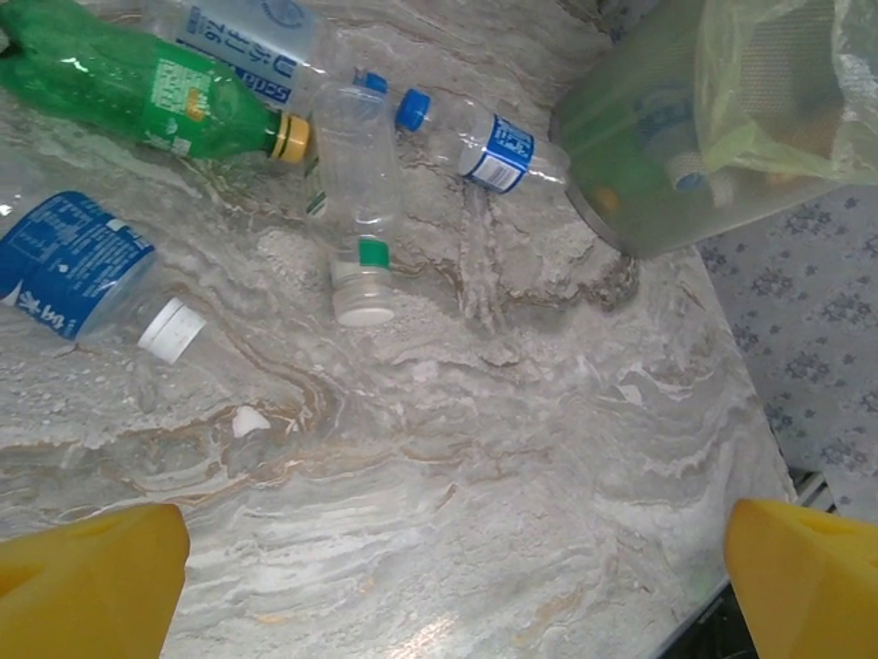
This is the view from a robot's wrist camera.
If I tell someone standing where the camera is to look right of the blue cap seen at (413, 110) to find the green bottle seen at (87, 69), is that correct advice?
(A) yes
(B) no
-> (B) no
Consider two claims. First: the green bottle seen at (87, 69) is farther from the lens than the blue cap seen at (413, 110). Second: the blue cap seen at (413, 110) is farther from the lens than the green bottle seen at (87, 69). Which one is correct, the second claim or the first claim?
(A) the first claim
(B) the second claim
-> (B) the second claim
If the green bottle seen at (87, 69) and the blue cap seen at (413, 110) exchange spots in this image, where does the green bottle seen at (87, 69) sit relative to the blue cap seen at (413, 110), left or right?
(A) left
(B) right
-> (B) right
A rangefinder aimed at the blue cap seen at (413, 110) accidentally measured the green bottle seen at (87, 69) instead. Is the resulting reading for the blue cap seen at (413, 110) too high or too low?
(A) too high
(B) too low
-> (B) too low
